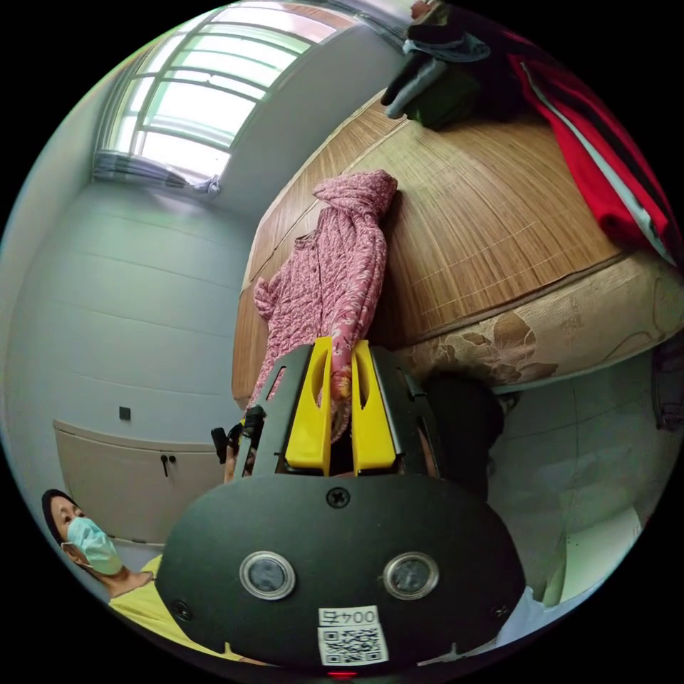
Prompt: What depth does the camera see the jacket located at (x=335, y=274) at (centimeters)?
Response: 48.9 cm.

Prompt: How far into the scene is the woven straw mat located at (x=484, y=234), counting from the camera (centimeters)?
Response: 25.4 cm.

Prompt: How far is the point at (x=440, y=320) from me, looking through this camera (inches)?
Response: 12.1 in.

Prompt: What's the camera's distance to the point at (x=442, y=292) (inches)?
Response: 12.2 in.

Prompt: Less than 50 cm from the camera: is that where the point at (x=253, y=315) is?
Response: No.

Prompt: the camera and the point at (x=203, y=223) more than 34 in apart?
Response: Yes.

